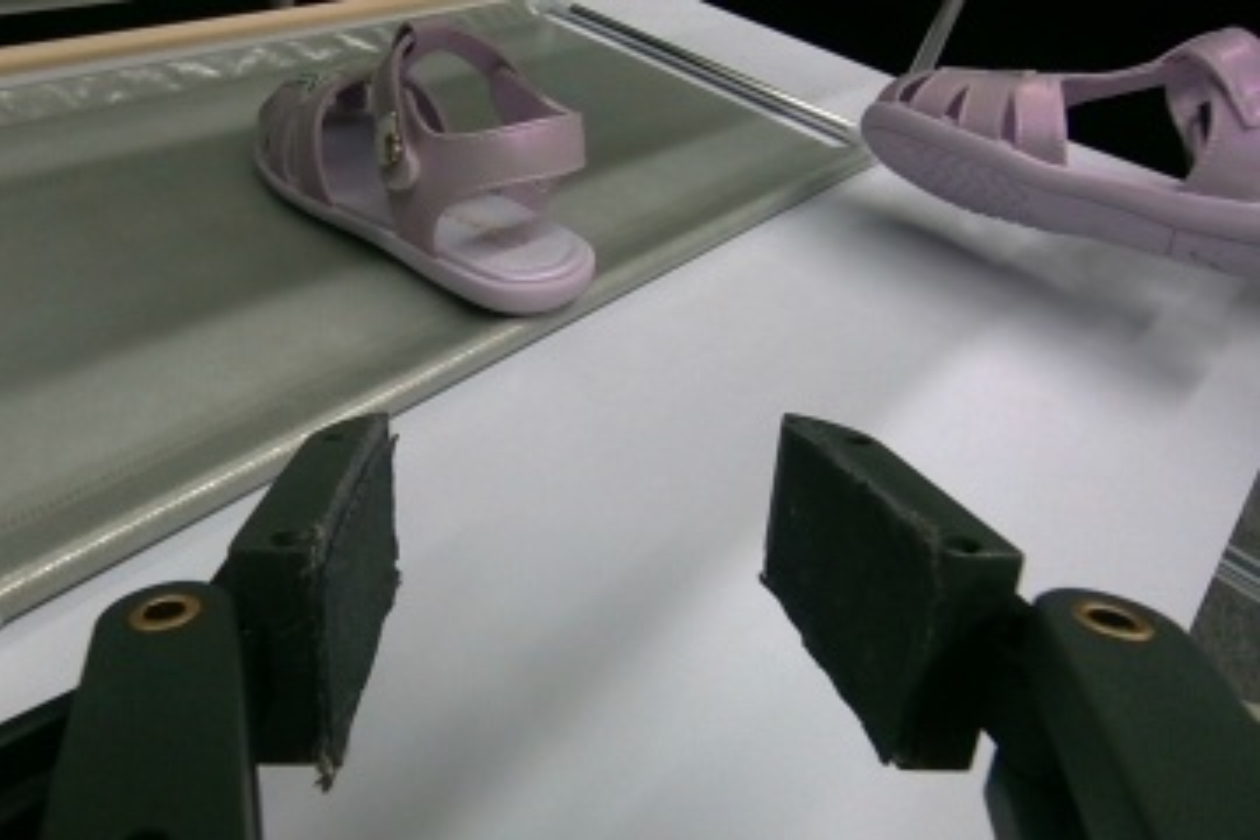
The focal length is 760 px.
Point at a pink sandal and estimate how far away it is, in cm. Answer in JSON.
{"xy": [432, 190], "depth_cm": 24.2}
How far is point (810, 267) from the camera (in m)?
0.321
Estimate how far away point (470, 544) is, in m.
0.203
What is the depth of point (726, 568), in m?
0.207
